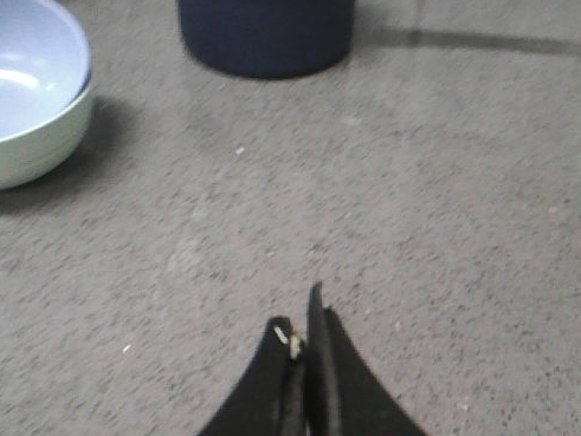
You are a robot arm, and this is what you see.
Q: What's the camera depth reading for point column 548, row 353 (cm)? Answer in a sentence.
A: Relative to the camera, point column 548, row 353 sits at a depth of 29.3 centimetres.
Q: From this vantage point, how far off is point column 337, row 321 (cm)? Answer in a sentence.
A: The estimated depth of point column 337, row 321 from the camera is 11.0 centimetres.
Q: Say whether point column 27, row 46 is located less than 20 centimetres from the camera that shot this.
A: No
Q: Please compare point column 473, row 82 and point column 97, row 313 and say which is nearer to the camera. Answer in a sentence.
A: Measured from the camera, the closer of point column 473, row 82 and point column 97, row 313 is point column 97, row 313.
